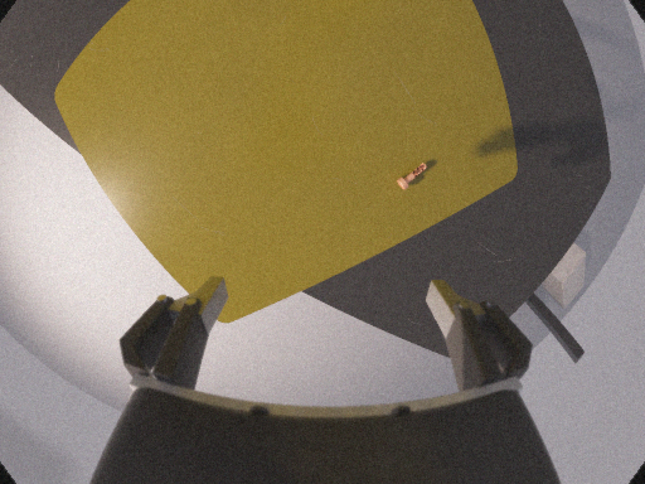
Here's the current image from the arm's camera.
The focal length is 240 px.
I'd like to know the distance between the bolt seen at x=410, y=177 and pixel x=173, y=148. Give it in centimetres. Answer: 20.5 cm
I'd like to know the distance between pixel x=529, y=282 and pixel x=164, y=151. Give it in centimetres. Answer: 57.0 cm
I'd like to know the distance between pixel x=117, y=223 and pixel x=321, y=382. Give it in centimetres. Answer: 180.3 cm
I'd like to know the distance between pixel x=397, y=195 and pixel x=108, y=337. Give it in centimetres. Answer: 216.5 cm
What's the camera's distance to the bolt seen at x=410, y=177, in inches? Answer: 7.8 in
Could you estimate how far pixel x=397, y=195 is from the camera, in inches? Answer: 8.5 in
